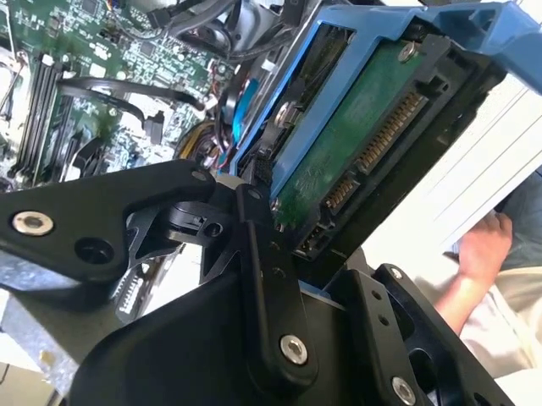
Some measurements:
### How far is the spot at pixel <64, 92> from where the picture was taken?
I'd say 21.6 cm.

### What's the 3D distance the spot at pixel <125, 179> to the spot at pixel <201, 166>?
roughly 3.0 cm

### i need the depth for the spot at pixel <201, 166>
Estimated at 11.2 cm.

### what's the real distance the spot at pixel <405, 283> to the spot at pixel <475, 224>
Around 46.0 cm, point to point.

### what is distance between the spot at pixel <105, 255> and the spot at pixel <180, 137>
~32.5 cm

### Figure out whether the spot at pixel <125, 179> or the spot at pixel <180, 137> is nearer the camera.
That would be the spot at pixel <125, 179>.

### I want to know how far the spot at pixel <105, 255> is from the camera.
6.7 cm from the camera.

